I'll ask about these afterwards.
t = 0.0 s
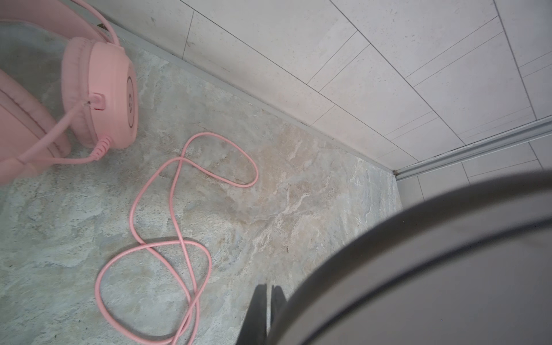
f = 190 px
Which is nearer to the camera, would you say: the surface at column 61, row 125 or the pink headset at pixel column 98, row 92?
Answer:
surface at column 61, row 125
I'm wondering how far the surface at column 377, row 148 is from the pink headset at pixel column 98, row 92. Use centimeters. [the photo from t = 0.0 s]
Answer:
68.1
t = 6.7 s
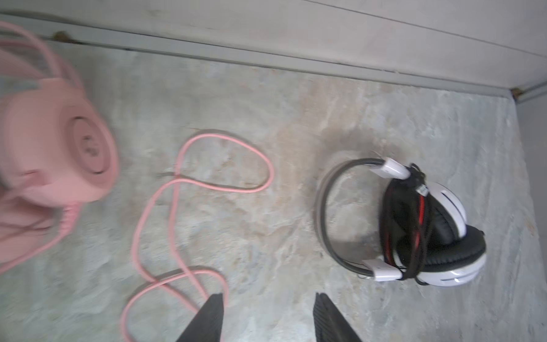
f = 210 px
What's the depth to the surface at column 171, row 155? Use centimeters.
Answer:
26.9
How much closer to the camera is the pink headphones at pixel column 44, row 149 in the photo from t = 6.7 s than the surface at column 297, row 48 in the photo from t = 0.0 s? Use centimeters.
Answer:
19.5
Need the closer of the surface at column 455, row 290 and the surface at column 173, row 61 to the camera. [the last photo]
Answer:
surface at column 173, row 61
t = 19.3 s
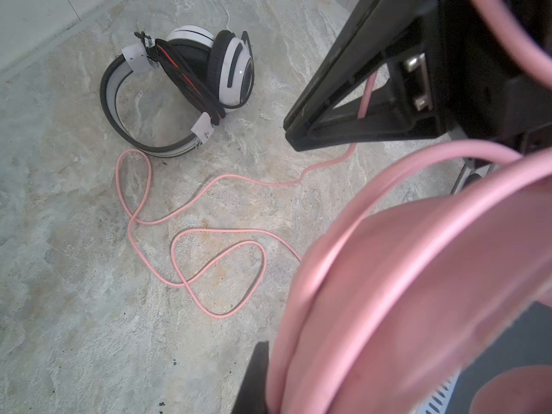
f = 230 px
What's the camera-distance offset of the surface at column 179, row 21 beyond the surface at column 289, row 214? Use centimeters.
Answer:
7.1
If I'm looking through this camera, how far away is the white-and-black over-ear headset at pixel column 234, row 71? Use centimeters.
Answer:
34.4
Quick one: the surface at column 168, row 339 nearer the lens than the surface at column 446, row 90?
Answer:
Nope
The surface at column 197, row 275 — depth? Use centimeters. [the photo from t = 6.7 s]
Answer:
25.2
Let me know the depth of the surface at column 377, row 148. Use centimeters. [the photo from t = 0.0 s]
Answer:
62.6
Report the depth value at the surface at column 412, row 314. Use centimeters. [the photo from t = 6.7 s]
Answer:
32.9
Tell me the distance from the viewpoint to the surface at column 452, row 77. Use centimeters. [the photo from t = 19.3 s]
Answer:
9.6
